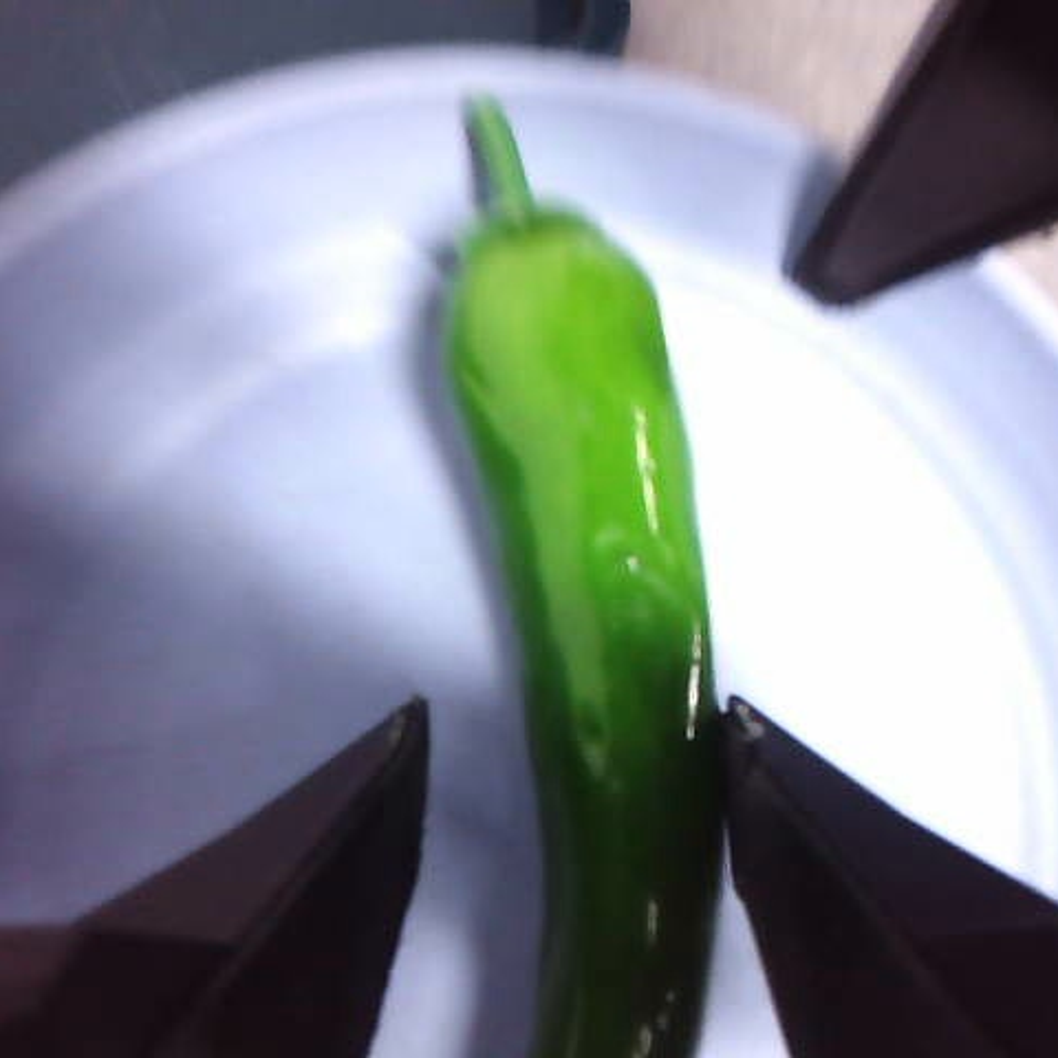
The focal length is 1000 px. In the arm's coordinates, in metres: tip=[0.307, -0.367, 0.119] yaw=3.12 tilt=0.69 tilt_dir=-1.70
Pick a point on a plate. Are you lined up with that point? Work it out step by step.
Plate: pixel (175, 534)
Where the gripper would land, going straight down: (576, 779)
Gap right in the picture: about -0.066 m
Gap up in the picture: about 0.044 m
Picture right, in the arm's axes = (cos(yaw), sin(yaw)) = (cos(3.12), sin(3.12)) = (-1.000, 0.022)
Picture up, in the arm's axes = (-sin(yaw), cos(yaw)) = (-0.022, -1.000)
Move = gap right * picture right + gap up * picture up = -0.066 * (-1.000, 0.022) + 0.044 * (-0.022, -1.000) = (0.065, -0.045) m
Goal = tip + move = (0.307, -0.367) + (0.065, -0.045) = (0.372, -0.412) m
Length of the move = sqrt(0.065^2 + (-0.045)^2) = 0.079 m
Lined up (within 0.02 m)? 0.079 >= 0.02, so no
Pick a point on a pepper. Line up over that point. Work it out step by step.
Pepper: pixel (556, 353)
Where the gripper would land, going straight down: (576, 779)
Gap right in the picture: about -0.003 m
Gap up in the picture: about 0.058 m
Picture right, in the arm's axes = (cos(yaw), sin(yaw)) = (cos(3.12), sin(3.12)) = (-1.000, 0.022)
Picture up, in the arm's axes = (-sin(yaw), cos(yaw)) = (-0.022, -1.000)
Move = gap right * picture right + gap up * picture up = -0.003 * (-1.000, 0.022) + 0.058 * (-0.022, -1.000) = (0.002, -0.058) m
Goal = tip + move = (0.307, -0.367) + (0.002, -0.058) = (0.309, -0.425) m
Length of the move = sqrt(0.002^2 + (-0.058)^2) = 0.058 m
Lined up before the move (within 0.02 m)? 0.058 >= 0.02, so no
